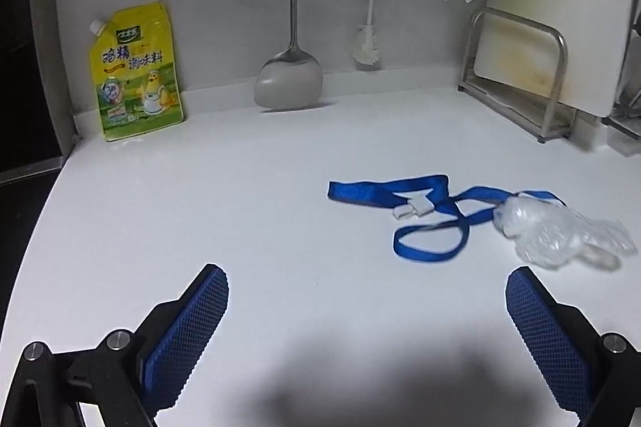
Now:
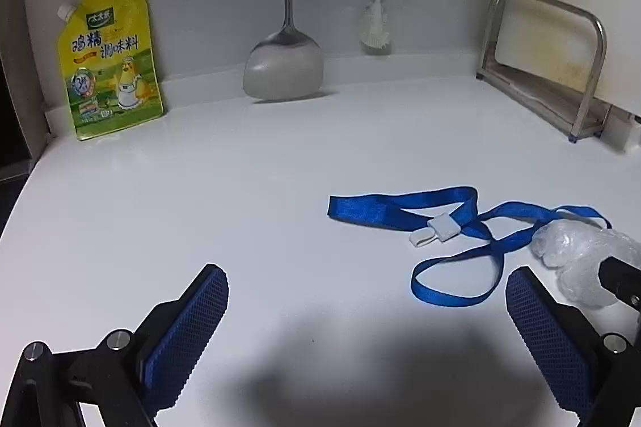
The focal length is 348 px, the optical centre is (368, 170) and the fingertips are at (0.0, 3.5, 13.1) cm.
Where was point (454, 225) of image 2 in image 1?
[429, 203]
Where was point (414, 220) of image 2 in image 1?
[397, 199]
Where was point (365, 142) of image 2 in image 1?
[358, 142]
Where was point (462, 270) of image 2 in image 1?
[435, 236]
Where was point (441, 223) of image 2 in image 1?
[418, 201]
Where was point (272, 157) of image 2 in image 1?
[280, 155]
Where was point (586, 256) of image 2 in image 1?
[537, 225]
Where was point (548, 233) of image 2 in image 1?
[505, 207]
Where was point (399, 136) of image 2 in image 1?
[387, 138]
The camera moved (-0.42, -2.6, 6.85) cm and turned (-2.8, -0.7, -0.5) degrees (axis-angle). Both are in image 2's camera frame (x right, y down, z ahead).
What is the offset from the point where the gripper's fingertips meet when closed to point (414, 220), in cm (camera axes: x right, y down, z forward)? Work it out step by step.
Match in image 1: (397, 199)
Lens distortion: small
With the camera's turn undone = (397, 199) rotated by (2.8, 0.7, 0.5) degrees = (401, 182)
Parallax in y = 182 - 220 = -38 px
Pixels from centre = 182 - 170 = 12 px
Depth = (focal length × move down - pixels from centre × move ahead) / parallax = (348 × (-2.6) - 12 × 6.85) / (-38) = (-904.8 - 82.2) / (-38) = -987 / (-38) = 26.0 cm
Right of the camera = (x - centre x) × depth / focal length = (414 - 368) × 26.0 / 348 = 3.4 cm
Down from the camera = (y - centre y) × depth / focal length = (220 - 170) × 26.0 / 348 = 3.7 cm
Offset = (right, down, depth) - fingertips = (3.4, 3.7, 26.0) - (0.0, 3.5, 13.1) = (3.4, 0.2, 12.9) cm
Between the fingers? no
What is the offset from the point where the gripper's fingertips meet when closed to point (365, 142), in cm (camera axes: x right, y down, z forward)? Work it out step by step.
Match in image 1: (358, 142)
Lens distortion: small
With the camera's turn undone = (358, 142) rotated by (2.8, 0.7, 0.5) degrees = (363, 125)
Parallax in y = 125 - 142 = -17 px
Pixels from centre = 125 - 170 = -45 px
Depth = (focal length × move down - pixels from centre × move ahead) / parallax = (348 × (-2.6) - (-45) × 6.85) / (-17) = (-904.8 - (-308.25)) / (-17) = -596.55 / (-17) = 35.1 cm
Right of the camera = (x - centre x) × depth / focal length = (365 - 368) × 35.1 / 348 = -0.3 cm
Down from the camera = (y - centre y) × depth / focal length = (142 - 170) × 35.1 / 348 = -2.8 cm
Offset = (right, down, depth) - fingertips = (-0.3, -2.8, 35.1) - (0.0, 3.5, 13.1) = (-0.3, -6.3, 22.0) cm
Between the fingers? no
